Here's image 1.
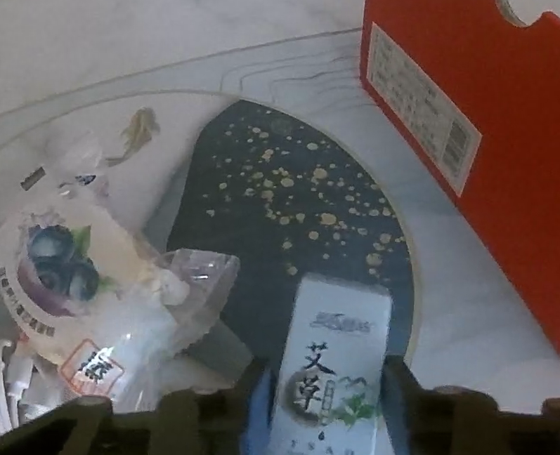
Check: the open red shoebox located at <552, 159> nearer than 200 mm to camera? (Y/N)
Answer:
Y
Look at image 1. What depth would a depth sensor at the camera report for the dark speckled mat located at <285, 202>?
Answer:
That's 237 mm.
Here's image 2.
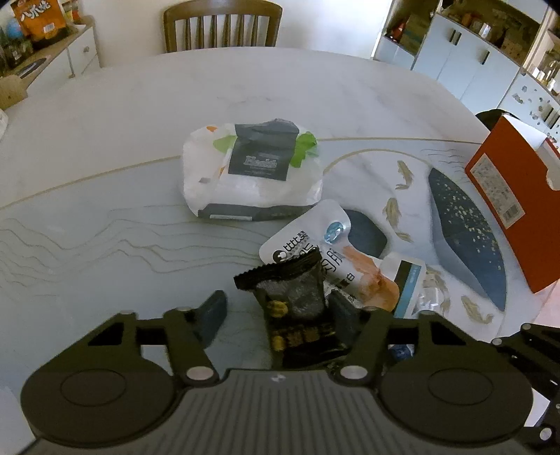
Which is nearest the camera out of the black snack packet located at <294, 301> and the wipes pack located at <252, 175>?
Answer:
I'd say the black snack packet.
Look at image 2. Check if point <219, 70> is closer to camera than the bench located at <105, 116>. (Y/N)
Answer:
N
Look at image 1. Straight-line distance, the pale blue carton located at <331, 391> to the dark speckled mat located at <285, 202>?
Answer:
approx 119 mm
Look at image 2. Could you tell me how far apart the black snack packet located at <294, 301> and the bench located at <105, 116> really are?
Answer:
It comes to 315 mm.
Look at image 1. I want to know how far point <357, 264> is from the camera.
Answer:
Depth: 214 mm.
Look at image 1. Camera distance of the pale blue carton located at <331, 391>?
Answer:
Depth: 131 mm.
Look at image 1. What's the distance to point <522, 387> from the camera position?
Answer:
Roughly 173 mm.
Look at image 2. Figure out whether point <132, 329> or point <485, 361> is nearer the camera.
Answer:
Point <485, 361>, by the look of it.
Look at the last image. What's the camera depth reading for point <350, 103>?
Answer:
328 mm.
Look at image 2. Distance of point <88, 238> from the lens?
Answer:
170 mm or so.
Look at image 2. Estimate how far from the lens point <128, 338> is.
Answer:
It's about 70 mm away.
